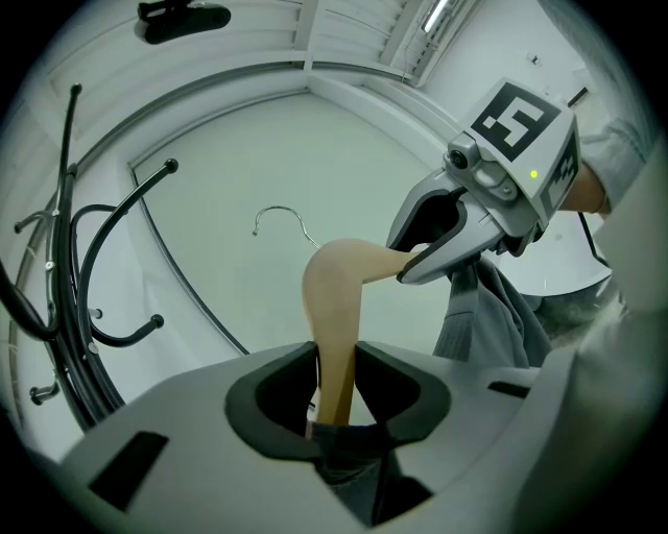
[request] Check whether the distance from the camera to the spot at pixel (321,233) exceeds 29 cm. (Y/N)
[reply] Y
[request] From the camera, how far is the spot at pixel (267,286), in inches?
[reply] 19.2 in
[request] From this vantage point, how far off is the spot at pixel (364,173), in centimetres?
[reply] 74.8 cm
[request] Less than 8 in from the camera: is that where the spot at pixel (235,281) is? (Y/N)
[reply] N
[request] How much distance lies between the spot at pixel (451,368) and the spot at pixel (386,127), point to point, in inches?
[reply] 56.6 in
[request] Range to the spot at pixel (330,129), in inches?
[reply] 32.5 in
